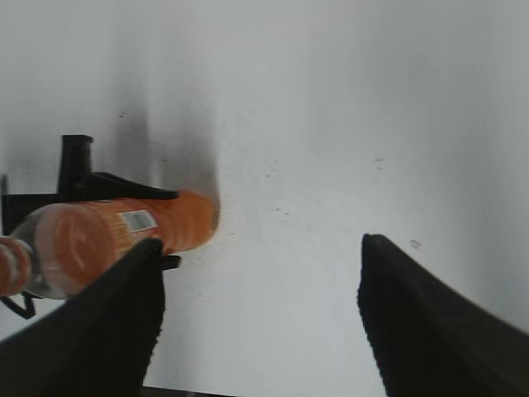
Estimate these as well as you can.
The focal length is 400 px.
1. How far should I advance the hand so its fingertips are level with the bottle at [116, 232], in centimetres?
Approximately 12.6 cm.
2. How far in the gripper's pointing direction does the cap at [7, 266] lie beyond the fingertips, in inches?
2.8 in along the approach axis.
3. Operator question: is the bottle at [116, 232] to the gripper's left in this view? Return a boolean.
True
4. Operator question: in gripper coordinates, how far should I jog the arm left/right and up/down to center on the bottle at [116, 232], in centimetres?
It's 9.0 cm to the left and 6.3 cm down.
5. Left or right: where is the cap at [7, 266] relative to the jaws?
Left, that's it.
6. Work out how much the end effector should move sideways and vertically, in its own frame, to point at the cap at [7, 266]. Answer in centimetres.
The sideways and vertical offset from the gripper's axis to the cap at [7, 266] is 12.5 cm to the left and 4.8 cm down.
